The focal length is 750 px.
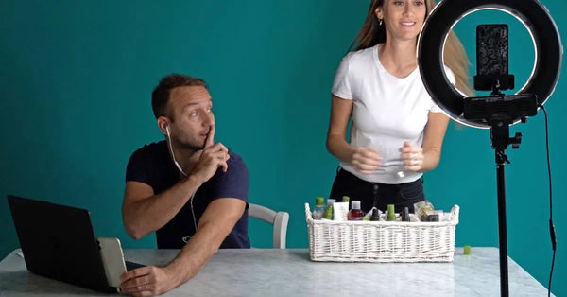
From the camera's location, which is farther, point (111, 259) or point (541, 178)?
point (541, 178)

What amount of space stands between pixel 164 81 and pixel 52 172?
112cm

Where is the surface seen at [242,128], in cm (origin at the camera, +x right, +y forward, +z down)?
(-18, 339, -9)

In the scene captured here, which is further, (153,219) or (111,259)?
(153,219)

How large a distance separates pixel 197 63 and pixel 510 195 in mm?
1529

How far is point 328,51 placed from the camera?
3.35m

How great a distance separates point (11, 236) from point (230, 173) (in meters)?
1.58

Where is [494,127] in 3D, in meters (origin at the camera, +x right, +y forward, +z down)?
(0.37, 1.30, -0.04)

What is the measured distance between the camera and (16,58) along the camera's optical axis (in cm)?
336

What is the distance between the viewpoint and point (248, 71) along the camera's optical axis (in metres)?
3.36

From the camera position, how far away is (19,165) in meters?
3.40

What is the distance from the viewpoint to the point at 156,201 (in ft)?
7.59

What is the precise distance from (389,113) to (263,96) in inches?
34.4

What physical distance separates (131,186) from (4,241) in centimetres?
135

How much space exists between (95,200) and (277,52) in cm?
106

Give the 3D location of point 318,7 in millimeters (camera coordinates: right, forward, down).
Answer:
(157, 3336, -625)

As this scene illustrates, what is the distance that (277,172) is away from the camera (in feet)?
11.2

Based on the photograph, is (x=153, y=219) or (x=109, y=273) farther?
(x=153, y=219)

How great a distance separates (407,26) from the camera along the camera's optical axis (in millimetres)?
2643

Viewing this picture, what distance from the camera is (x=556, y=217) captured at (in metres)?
3.39

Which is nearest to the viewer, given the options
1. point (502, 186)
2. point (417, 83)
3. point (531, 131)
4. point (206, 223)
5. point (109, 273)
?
point (502, 186)

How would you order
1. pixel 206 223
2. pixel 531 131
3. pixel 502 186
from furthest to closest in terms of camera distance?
pixel 531 131 → pixel 206 223 → pixel 502 186

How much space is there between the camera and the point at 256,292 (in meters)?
1.83
